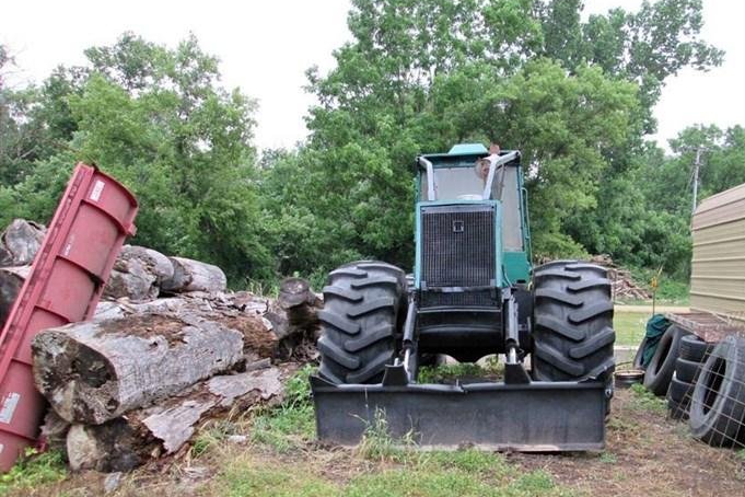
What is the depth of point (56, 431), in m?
4.840
